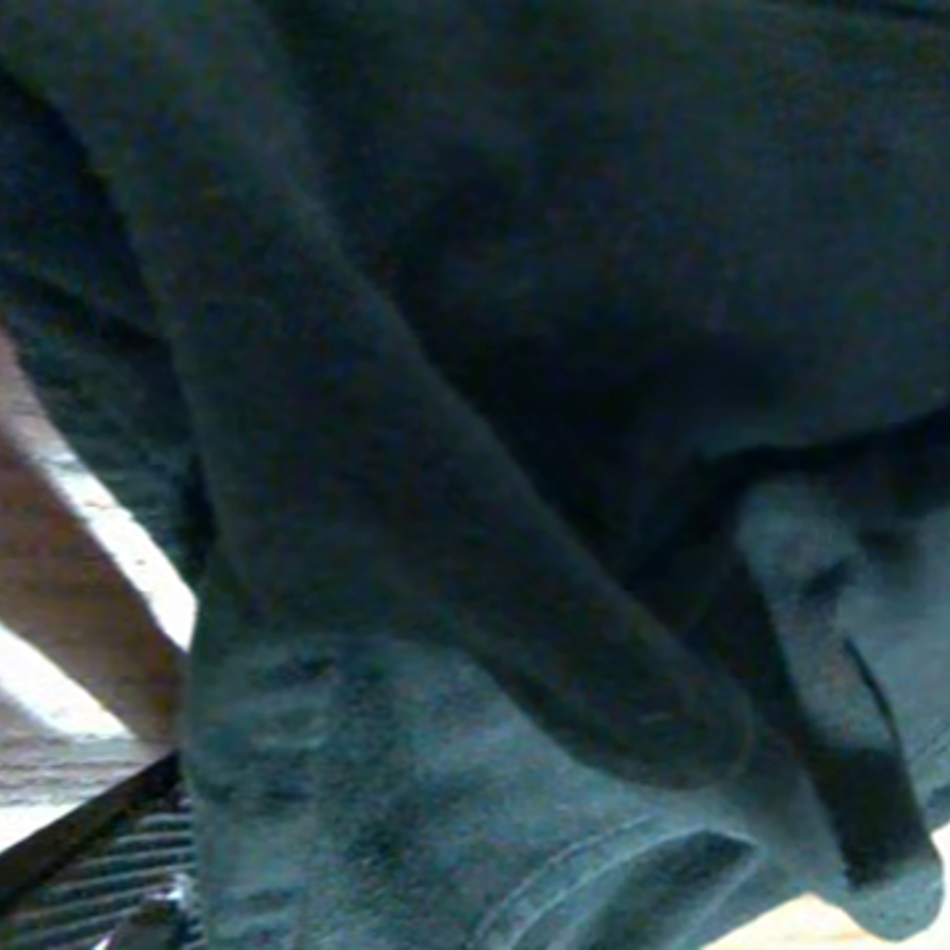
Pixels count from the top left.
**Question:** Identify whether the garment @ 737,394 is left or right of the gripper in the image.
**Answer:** right

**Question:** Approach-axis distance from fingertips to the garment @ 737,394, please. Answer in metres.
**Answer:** 0.026 m

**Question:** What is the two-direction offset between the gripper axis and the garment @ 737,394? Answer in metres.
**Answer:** 0.018 m to the right, 0.036 m up

